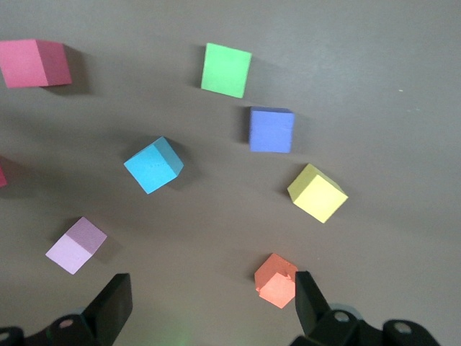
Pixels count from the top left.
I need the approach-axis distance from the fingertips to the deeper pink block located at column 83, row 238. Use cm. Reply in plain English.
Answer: Approximately 31.6 centimeters.
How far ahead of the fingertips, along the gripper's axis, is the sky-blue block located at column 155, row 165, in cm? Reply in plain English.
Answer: It's 26.6 centimeters.
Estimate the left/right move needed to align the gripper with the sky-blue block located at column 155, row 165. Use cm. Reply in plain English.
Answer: From here, 10.2 centimeters to the left.
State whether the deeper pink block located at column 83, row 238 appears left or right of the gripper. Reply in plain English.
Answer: I'm going with left.
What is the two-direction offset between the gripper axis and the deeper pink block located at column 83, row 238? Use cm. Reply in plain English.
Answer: You'd move 24.6 centimeters to the left and 9.0 centimeters down.
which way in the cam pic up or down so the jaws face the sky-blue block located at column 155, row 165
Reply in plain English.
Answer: Move up in the image.
